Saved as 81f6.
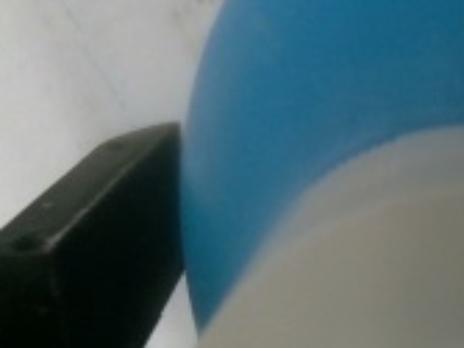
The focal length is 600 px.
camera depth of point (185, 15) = 21.5 cm
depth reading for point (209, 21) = 21.3 cm
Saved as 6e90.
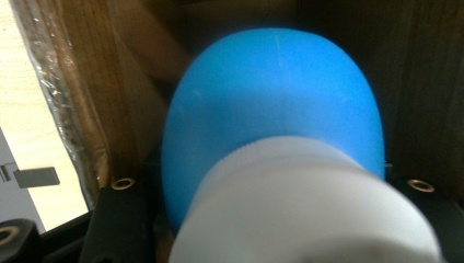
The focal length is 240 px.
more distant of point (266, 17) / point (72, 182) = point (72, 182)
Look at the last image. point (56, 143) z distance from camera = 23.3 cm
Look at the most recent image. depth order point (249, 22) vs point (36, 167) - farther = point (36, 167)
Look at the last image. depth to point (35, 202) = 25.5 cm
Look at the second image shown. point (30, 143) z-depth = 23.3 cm
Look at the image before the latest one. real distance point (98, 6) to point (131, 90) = 3.1 cm
